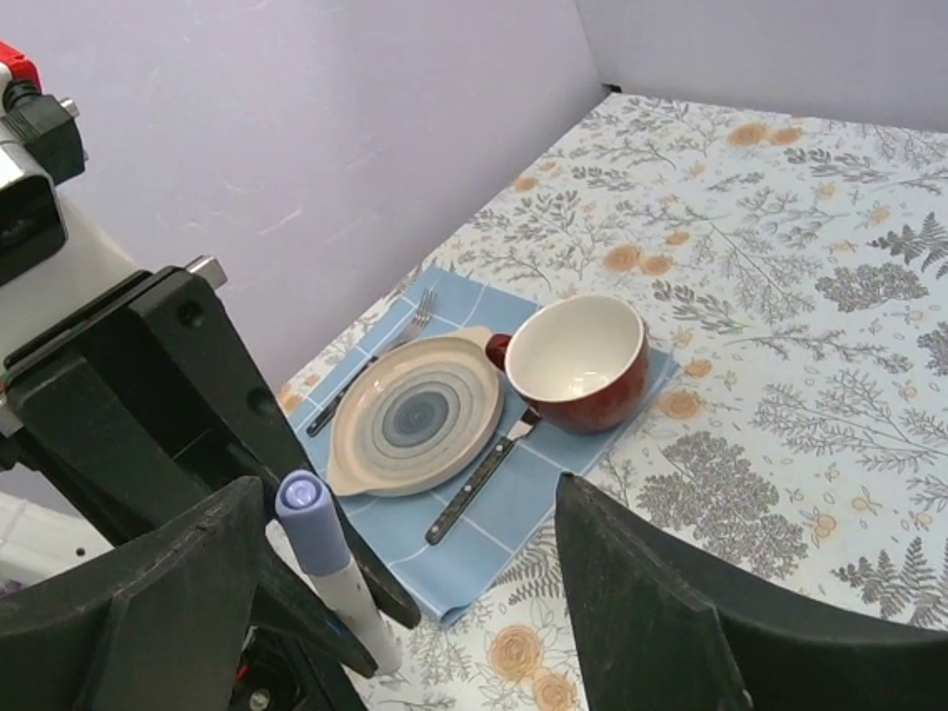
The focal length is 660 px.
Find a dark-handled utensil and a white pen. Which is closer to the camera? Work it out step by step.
Dark-handled utensil: at (494, 458), depth ~ 58.3 cm
White pen: at (306, 513), depth ~ 14.4 cm
Depths: 14.4 < 58.3
Closer to the camera: white pen
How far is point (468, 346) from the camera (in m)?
0.67
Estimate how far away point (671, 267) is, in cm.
63.3
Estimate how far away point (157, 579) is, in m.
0.09
